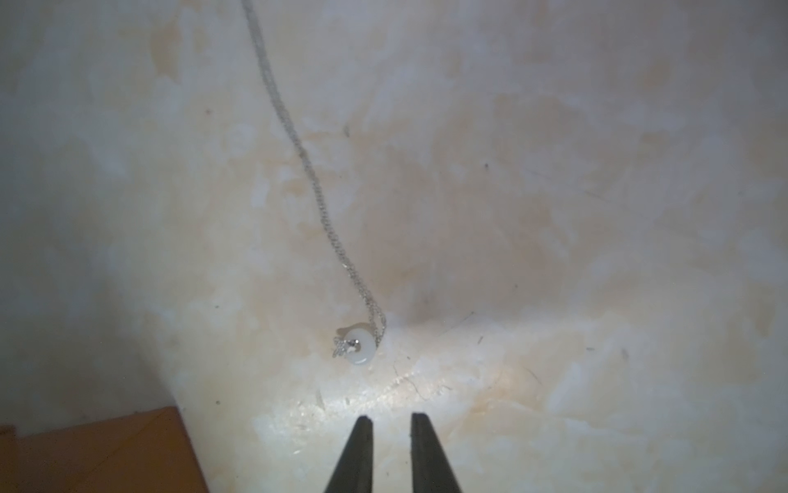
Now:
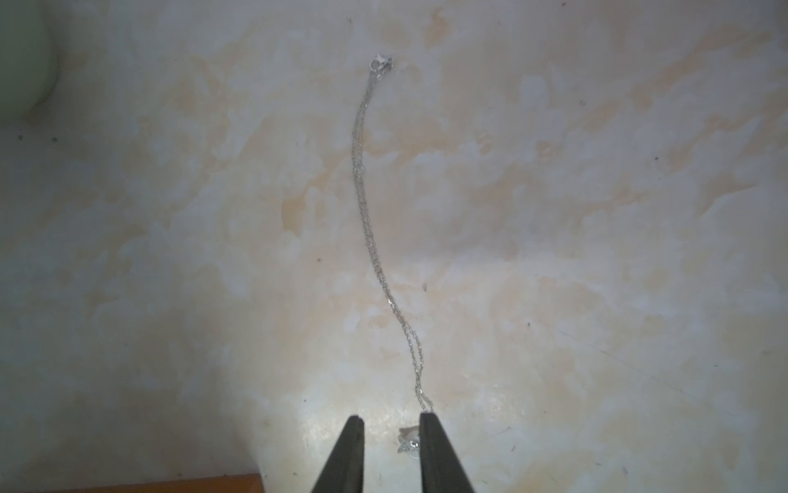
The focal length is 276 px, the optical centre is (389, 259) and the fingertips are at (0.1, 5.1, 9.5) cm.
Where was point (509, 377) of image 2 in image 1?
[467, 244]
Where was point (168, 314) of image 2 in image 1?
[37, 212]
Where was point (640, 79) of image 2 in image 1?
out of view
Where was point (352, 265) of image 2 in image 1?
[251, 113]
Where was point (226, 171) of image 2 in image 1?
out of view
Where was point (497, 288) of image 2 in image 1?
[441, 121]
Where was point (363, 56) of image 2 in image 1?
out of view
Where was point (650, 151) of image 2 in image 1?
out of view
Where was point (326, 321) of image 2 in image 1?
[228, 195]
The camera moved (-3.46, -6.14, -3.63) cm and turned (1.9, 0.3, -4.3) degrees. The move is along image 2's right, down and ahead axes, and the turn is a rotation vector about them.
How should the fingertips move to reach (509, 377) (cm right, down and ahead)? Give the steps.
Same point in image 1: (467, 244)
Lens distortion: small, but non-square pixels can throw off triangulation
Estimated depth: about 15.5 cm
Right of the camera: about 6.7 cm
Down from the camera: about 6.2 cm
Offset = (right, down, depth) - fingertips = (6.7, 6.2, 15.5) - (0.1, 5.1, 9.5) = (6.6, 1.1, 6.0) cm
Would the fingertips close on that exact spot? no
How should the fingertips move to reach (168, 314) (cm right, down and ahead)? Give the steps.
Same point in image 1: (37, 212)
Lens distortion: small
With the camera's turn undone = (37, 212) rotated by (-1.9, -0.3, 4.3) degrees = (40, 195)
Parallax in x = 40 - 168 = -128 px
Pixels from centre = 40 - 389 = -349 px
Depth = (focal length * move right - pixels from centre * move ahead) / parallax = (276 * (-3.46) - (-349) * (-3.63)) / (-128) = (-954.96 - 1266.87) / (-128) = -2221.83 / (-128) = 17.4 cm
Right of the camera: about -14.0 cm
Down from the camera: about 3.2 cm
Offset = (right, down, depth) - fingertips = (-14.0, 3.2, 17.4) - (0.1, 5.1, 9.5) = (-14.1, -1.9, 7.9) cm
Would the fingertips close on that exact spot? no
